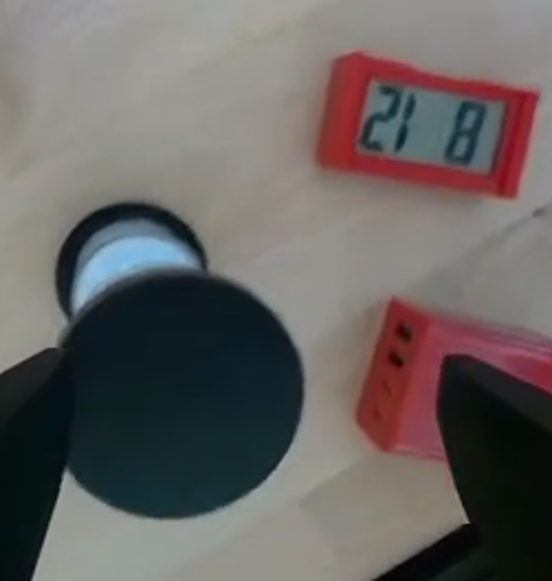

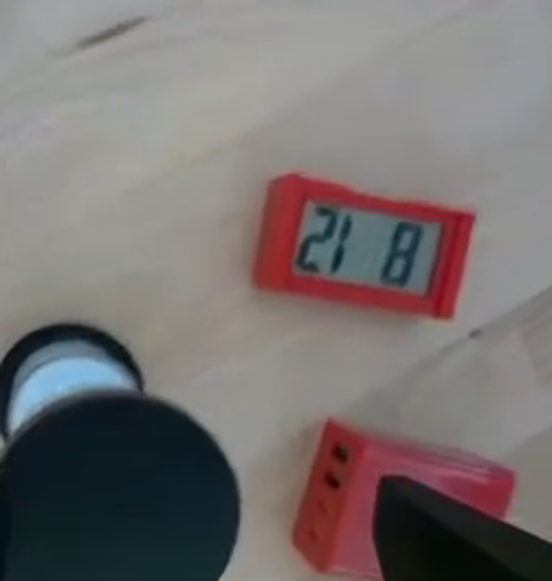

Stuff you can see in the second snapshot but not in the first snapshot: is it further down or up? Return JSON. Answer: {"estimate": "up"}
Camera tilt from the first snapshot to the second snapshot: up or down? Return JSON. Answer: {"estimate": "up"}
